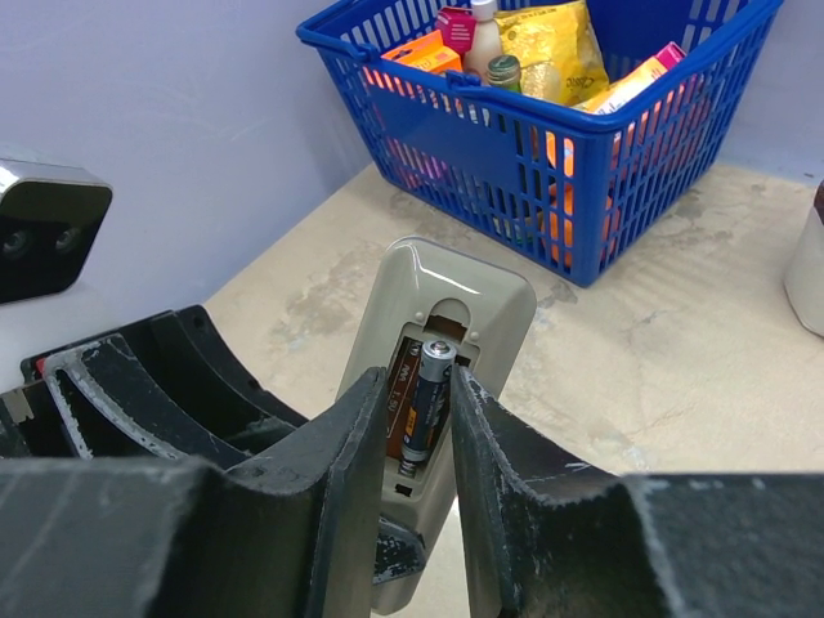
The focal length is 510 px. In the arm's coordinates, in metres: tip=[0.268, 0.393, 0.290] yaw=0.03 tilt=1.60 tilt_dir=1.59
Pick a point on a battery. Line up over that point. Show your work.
Battery: pixel (439, 354)
Spot straight below the gripper: (417, 377)
Gap right in the image ≈ 0.009 m
Gap up in the image ≈ 0.001 m
Image right, in the arm's axes = (cos(yaw), sin(yaw)) = (cos(0.03), sin(0.03)) = (1.000, 0.030)
Image up, in the arm's axes = (-sin(yaw), cos(yaw)) = (-0.030, 1.000)
Move = gap right × image right + gap up × image up = 0.009 × (1.000, 0.030) + 0.001 × (-0.030, 1.000) = (0.009, 0.001) m
Goal = tip + move = (0.268, 0.393) + (0.009, 0.001) = (0.277, 0.394) m
Length of the move = √(0.009² + 0.001²) = 0.009 m
Lined up to begin with (within 0.02 m)? 0.009 < 0.02, so yes
